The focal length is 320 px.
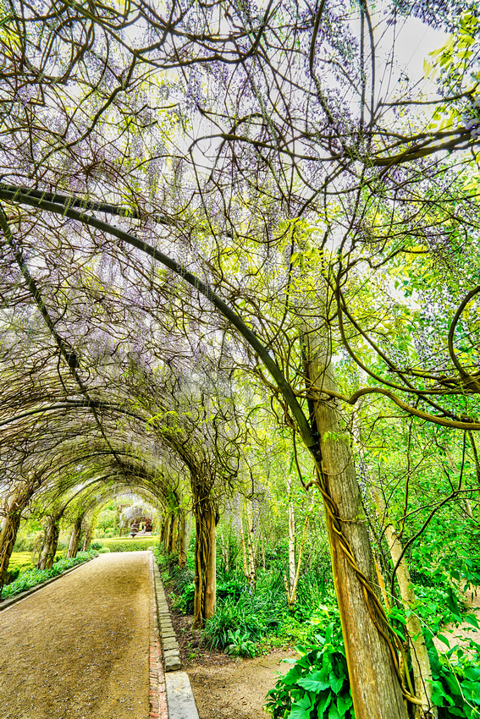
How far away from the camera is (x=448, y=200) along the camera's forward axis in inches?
53.4

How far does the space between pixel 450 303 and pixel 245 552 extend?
613 centimetres

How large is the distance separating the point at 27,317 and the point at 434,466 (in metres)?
4.26

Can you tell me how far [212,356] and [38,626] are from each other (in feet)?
20.1

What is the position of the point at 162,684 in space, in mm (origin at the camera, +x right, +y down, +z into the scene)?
(-859, 3588, 3562)

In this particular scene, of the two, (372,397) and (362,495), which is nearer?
(362,495)

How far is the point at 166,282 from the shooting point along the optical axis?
8.72 ft

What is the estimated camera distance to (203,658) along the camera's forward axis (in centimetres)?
424

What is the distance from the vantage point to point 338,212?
162 centimetres

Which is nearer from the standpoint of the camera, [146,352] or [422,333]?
[422,333]

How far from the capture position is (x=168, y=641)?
449cm

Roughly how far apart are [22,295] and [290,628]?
6020 mm

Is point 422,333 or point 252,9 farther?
point 422,333

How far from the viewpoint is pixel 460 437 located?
2.26 m

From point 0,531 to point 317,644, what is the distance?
26.1 ft

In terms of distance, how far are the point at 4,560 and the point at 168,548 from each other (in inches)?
258

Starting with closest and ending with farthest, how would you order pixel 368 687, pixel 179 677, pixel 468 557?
pixel 368 687 < pixel 468 557 < pixel 179 677

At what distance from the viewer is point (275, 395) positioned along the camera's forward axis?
190cm

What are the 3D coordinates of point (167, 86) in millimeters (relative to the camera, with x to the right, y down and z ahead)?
(-393, -1474, 1744)

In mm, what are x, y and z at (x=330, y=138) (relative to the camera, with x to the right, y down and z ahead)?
(397, -971, 1417)

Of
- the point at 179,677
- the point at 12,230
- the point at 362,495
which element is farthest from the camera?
the point at 179,677

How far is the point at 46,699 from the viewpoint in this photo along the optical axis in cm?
329

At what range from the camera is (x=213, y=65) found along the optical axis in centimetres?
162
